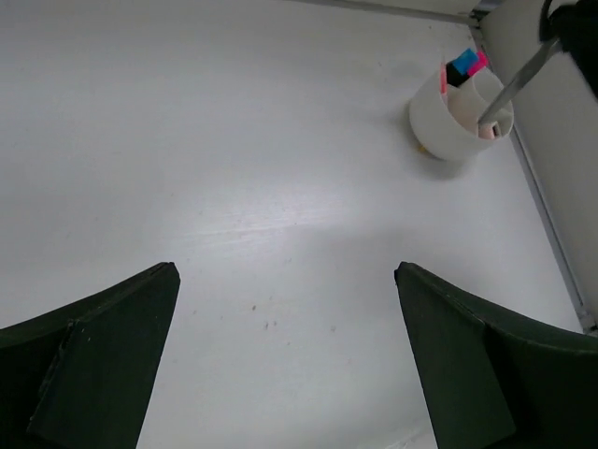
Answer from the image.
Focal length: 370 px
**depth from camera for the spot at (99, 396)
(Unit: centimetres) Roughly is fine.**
approx. 9 cm

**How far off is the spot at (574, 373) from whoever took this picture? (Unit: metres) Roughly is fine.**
approx. 0.05 m

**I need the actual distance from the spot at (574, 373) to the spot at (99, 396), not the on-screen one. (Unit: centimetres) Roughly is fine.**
approx. 10 cm

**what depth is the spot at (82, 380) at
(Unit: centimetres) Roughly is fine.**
approx. 9 cm

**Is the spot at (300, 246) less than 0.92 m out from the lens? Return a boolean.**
true

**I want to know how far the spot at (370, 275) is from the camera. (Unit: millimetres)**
approx. 519 mm

